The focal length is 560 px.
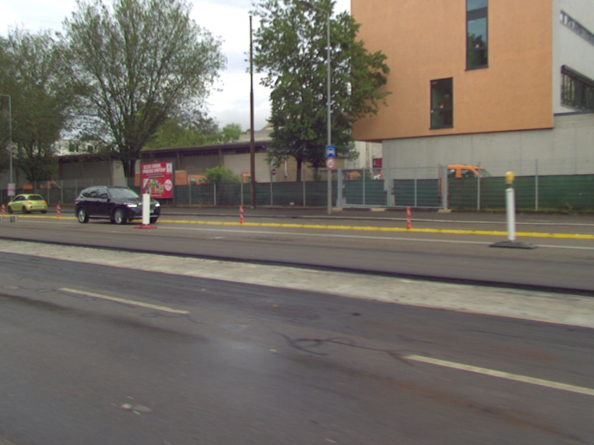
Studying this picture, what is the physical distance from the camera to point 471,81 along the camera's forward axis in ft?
104

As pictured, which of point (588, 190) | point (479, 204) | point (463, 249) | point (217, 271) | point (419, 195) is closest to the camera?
point (217, 271)

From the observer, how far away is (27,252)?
15.3 meters

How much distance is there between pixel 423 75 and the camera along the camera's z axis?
3333cm

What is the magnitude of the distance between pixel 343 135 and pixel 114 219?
46.8ft

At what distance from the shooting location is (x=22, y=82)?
194 feet

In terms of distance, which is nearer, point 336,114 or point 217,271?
point 217,271

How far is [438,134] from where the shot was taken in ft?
108

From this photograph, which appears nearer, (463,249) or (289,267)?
(289,267)

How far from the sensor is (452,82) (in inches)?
1268

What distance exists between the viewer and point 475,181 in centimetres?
2663

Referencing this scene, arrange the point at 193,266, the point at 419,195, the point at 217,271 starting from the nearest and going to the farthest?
1. the point at 217,271
2. the point at 193,266
3. the point at 419,195

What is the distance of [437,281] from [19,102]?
48580mm

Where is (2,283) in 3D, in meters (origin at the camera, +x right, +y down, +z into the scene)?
(-5.19, 1.06, 9.57)

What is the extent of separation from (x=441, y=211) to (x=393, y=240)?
13484 mm

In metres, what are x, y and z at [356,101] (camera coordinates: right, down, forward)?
(3.29, -6.50, 30.85)

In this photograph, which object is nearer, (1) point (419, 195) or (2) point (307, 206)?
(1) point (419, 195)

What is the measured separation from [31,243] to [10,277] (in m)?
7.46

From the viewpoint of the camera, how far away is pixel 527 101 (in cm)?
2980

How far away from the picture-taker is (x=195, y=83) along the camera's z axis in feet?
158

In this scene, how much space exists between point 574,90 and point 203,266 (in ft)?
95.1

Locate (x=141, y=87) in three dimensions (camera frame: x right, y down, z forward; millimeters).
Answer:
(-11364, -9583, 39573)

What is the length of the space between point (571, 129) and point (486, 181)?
20.5ft
